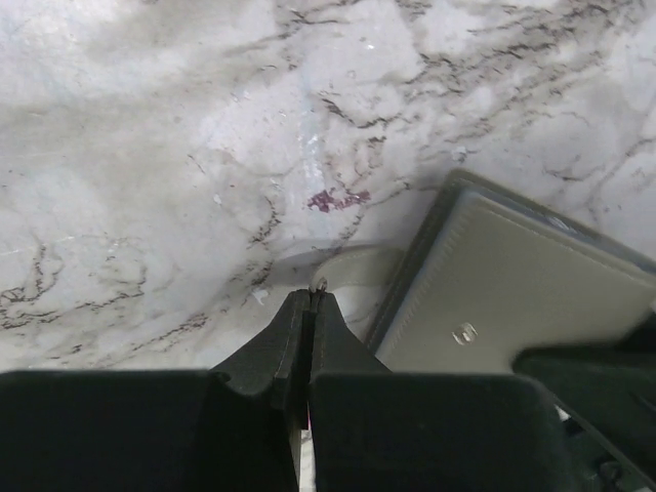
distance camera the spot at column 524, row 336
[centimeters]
Around 15.1 centimeters.

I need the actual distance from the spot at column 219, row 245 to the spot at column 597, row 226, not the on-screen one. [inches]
Around 7.6 inches.

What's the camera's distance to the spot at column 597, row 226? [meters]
Around 0.212 meters.

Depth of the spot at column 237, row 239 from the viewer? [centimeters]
Around 15.3 centimeters.

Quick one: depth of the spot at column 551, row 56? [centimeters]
Around 16.1 centimeters.

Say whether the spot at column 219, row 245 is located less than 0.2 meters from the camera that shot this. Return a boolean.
True

